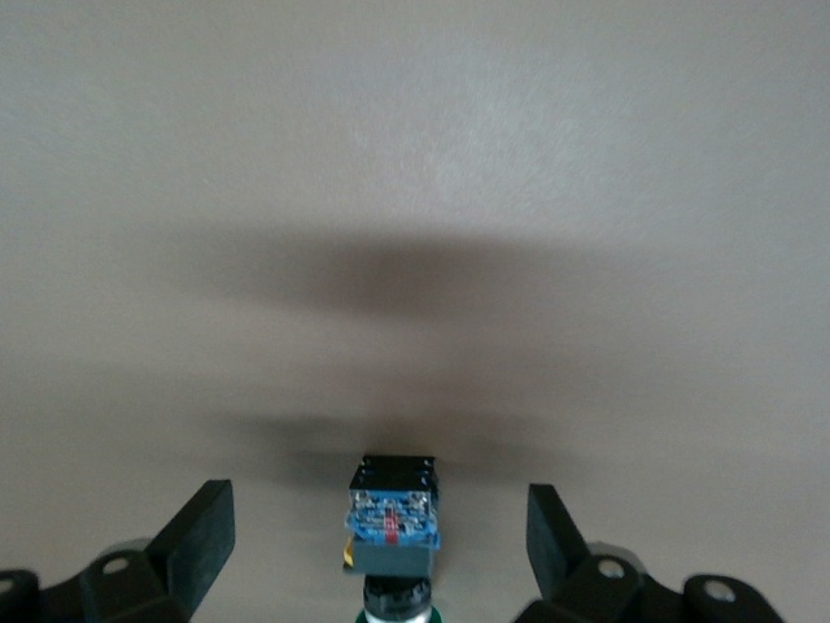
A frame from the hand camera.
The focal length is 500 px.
In the gripper's frame, the button at column 392, row 526 sits relative to its pointing line, up or down, at 0.027 meters down.
